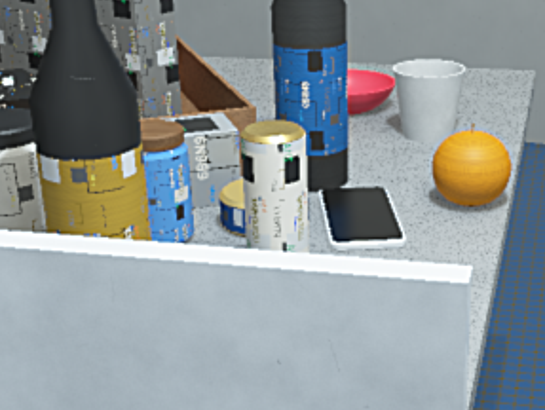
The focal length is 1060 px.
Question: Camera distance of point (185,59)? No need to be exact.
Answer: Roughly 143cm.

Question: If I'm looking through this camera, how far away is the cup at (428,97)? No need to be exact.
Answer: The depth is 123cm.

Question: Need the farther of the jar at (168,181) and point (40,164) from the camera.
Answer: The jar at (168,181) is farther.

Question: depth of point (185,194)
No need to be exact.
Answer: It's 98cm away.

Question: I'd like to know which is nearer the camera: point (190,124) or point (131,224).
Answer: Closer: point (131,224)

Question: Work out how far point (433,166) is from the camera's viewpoint. No need to be exact.
Answer: 105cm.

